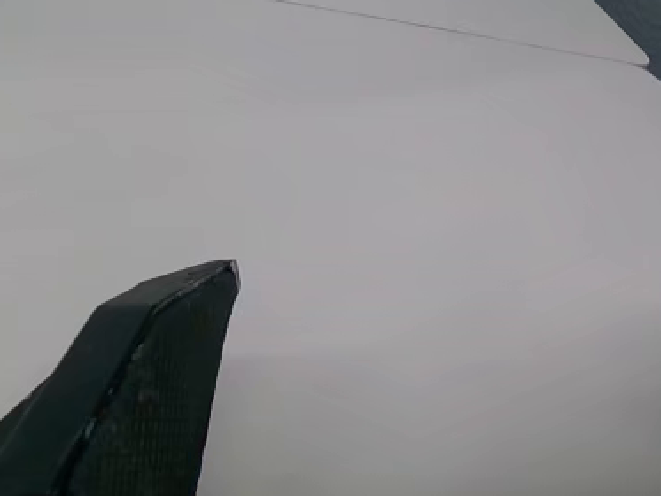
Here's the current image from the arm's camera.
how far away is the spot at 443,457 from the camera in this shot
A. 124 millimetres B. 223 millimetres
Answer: A.
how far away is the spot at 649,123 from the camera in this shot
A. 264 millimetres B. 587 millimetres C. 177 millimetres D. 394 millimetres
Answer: A.
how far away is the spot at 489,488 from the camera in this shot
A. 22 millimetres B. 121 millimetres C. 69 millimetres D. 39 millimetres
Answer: B.
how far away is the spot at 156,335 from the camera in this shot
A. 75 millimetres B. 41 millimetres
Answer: A.
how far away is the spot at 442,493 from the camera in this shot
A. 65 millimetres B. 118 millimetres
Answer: B.
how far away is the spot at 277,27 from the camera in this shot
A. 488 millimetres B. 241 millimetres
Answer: B.
